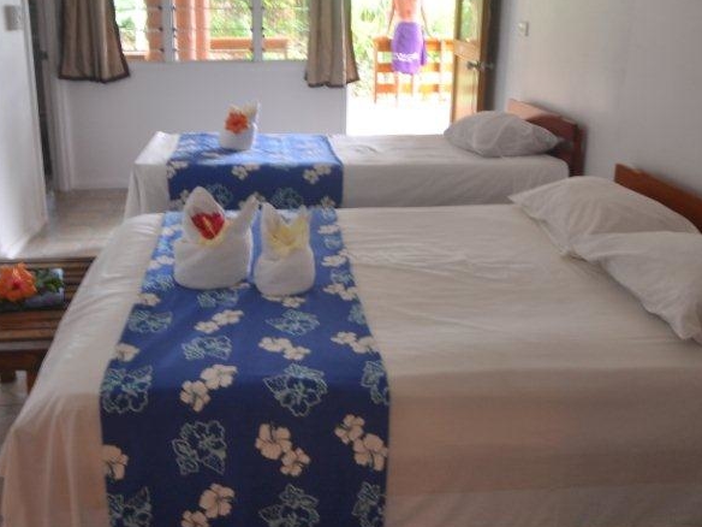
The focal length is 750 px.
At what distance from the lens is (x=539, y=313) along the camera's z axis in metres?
2.04

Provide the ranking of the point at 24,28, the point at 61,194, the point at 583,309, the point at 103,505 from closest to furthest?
the point at 103,505
the point at 583,309
the point at 24,28
the point at 61,194

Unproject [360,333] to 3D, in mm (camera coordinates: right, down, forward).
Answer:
(20, 173, 1888)

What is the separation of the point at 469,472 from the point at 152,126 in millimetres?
4034

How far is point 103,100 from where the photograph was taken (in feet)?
16.6

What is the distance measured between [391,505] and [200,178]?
6.43 ft

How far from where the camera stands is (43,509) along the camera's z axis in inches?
65.8

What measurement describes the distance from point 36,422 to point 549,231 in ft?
5.86

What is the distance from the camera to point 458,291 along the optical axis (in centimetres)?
217

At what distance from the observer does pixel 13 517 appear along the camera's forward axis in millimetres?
1670

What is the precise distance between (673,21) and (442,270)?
49.7 inches

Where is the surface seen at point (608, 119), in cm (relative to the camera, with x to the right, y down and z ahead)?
(108, -61, 319)

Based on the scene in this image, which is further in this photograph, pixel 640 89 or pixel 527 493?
pixel 640 89

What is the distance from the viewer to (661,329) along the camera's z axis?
1942 mm

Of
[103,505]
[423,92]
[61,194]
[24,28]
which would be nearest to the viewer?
[103,505]

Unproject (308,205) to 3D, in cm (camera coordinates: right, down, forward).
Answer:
(-20, -27, 338)

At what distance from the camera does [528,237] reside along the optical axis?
2.64 metres

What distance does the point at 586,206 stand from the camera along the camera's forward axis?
8.37 ft

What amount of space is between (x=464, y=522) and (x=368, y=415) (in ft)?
1.26

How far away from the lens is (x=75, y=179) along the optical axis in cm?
515

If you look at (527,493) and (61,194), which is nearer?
(527,493)

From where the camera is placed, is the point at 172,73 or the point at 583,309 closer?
the point at 583,309

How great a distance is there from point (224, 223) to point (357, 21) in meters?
7.47
